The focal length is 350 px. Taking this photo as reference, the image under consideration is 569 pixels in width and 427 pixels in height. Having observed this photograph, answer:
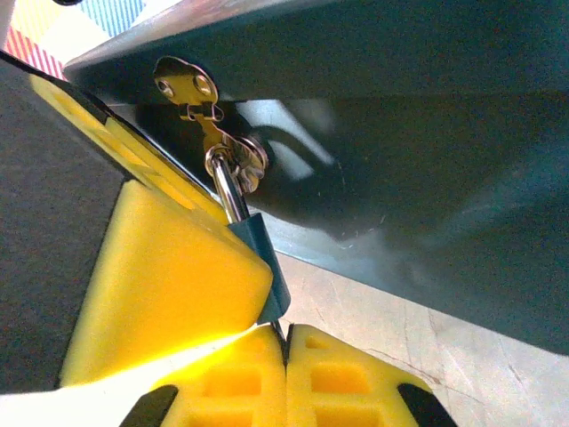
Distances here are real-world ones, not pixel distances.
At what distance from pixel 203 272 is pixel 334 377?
0.115 feet

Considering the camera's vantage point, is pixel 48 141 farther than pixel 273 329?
No

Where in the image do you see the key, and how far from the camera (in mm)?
(278, 327), 88 mm

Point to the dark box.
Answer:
(400,133)

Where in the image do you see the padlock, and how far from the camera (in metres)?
(275, 286), 0.082 metres

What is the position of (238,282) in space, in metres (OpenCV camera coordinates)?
(-0.009, 0.014, 0.072)

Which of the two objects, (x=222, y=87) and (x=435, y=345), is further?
(x=435, y=345)

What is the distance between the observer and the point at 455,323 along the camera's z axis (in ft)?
0.404

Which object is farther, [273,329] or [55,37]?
[55,37]

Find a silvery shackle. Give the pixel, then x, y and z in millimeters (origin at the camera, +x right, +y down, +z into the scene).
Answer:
(229, 190), at (-12, -6, 84)

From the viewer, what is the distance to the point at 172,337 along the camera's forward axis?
0.211 ft

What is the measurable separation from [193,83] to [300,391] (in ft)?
0.208

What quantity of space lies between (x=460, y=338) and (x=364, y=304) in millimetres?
37

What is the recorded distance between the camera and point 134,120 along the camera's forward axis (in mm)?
111

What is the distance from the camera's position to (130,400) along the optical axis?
0.197 meters

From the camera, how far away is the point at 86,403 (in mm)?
217

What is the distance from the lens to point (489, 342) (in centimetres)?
11.5

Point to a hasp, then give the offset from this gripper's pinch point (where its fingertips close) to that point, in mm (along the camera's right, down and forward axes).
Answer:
[188, 90], offset (-22, -62, -17)

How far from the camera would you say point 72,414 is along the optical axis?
0.220 m

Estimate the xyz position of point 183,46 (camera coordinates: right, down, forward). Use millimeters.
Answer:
(-19, -32, 67)

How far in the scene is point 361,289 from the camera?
148 millimetres
